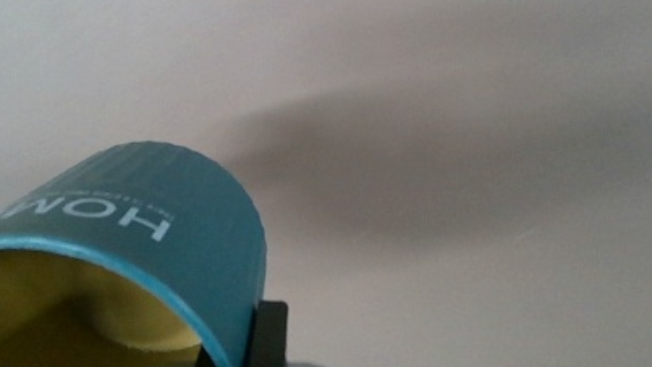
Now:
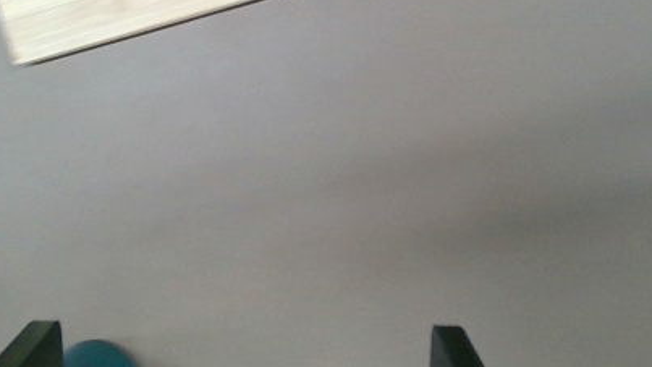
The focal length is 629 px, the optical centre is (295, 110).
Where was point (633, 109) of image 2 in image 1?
[573, 99]
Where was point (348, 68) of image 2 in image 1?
[137, 34]
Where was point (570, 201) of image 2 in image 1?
[473, 232]
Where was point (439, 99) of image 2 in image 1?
[277, 82]
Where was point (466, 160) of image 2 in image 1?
[320, 174]
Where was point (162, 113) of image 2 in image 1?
out of view
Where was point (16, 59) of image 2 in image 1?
out of view
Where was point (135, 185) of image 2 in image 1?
out of view
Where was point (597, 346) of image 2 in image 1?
out of view
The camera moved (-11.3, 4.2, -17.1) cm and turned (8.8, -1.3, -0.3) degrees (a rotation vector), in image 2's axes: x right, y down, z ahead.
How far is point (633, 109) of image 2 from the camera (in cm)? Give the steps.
Match in image 1: (573, 99)
Lens distortion: small
With the camera's turn undone = (573, 99) rotated by (-8.8, 1.3, 0.3) degrees = (593, 198)
Disparity in y = 198 - 109 = 89 px
Pixels from centre = 198 - 110 = 88 px
Depth = (focal length × move down - pixels from centre × move ahead) / disparity = (629 × 4.2 - 88 × (-17.1)) / 89 = (2641.8 - (-1504.8)) / 89 = 4146.6 / 89 = 46.6 cm
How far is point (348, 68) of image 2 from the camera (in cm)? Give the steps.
Match in image 1: (137, 34)
Lens distortion: small
With the camera's turn undone = (137, 34) rotated by (-8.8, 1.3, 0.3) degrees = (153, 130)
Disparity in x = 153 - 348 = -195 px
Pixels from centre = 153 - 295 = -142 px
Depth = (focal length × move right - pixels from centre × move ahead) / disparity = (629 × (-11.3) - (-142) × (-17.1)) / (-195) = (-7107.7 - 2428.2) / (-195) = -9535.9 / (-195) = 48.9 cm
